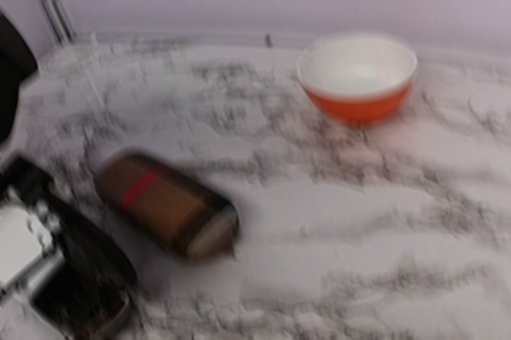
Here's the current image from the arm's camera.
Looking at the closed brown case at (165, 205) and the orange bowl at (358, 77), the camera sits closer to the closed brown case.
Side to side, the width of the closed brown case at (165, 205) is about 6.4 centimetres.
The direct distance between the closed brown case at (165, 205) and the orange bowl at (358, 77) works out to 24.1 centimetres.
